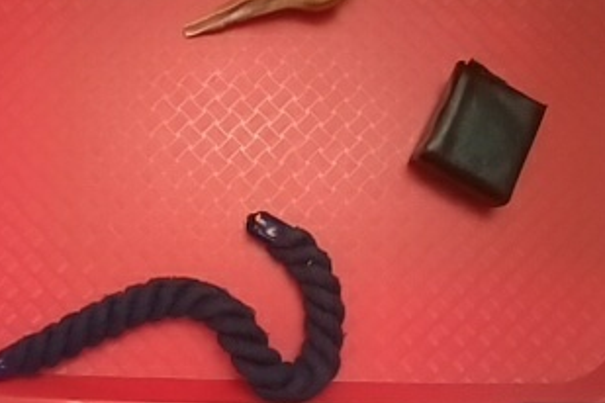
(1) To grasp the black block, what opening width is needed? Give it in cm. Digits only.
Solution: 4.4
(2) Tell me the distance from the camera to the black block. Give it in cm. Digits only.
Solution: 27.5
